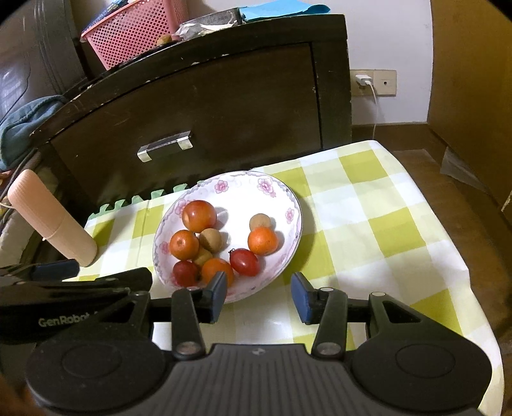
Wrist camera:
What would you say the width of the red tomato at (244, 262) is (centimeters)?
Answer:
3.0 centimeters
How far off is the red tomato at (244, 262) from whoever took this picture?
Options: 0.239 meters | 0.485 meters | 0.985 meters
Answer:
0.239 meters
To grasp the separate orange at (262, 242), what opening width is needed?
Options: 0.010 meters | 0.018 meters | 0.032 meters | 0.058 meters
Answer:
0.032 meters
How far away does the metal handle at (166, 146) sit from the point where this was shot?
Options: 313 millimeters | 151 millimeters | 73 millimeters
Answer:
313 millimeters
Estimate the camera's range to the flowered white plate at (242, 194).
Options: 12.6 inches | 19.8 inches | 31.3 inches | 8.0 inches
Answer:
12.6 inches
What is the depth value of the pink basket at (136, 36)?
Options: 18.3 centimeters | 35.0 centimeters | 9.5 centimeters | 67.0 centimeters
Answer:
35.0 centimeters
